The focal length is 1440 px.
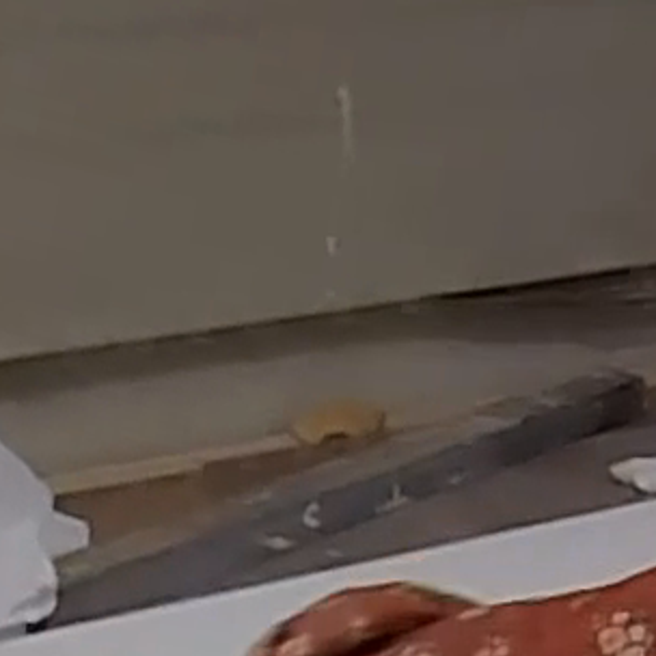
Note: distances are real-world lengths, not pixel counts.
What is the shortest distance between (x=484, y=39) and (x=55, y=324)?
1.975 feet

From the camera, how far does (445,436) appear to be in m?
1.254

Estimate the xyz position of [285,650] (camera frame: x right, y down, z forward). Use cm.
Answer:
(-1.1, 8.4, 38.0)

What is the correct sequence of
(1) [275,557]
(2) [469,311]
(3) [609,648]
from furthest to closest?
(2) [469,311] > (1) [275,557] > (3) [609,648]

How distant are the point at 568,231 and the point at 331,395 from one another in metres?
0.368

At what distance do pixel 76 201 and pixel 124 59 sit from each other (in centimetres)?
20.1

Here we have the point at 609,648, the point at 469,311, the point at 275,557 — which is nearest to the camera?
the point at 609,648

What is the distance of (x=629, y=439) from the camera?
4.206 feet

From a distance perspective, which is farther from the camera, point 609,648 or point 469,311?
point 469,311

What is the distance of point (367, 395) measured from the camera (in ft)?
4.776

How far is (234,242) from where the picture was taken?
1547 millimetres

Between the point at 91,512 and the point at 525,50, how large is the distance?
585mm

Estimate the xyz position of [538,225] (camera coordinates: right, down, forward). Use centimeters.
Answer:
(23.5, -11.4, 160.5)

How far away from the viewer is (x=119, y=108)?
1353 millimetres

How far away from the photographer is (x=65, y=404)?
53.05 inches

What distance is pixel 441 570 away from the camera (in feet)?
2.532

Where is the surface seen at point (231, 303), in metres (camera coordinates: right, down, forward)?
(-0.109, -0.029, 1.645)

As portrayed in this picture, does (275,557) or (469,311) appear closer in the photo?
(275,557)

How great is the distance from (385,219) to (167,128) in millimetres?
286

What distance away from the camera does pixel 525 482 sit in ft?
3.983

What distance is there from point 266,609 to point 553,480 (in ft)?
1.709

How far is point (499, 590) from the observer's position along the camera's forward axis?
30.89 inches
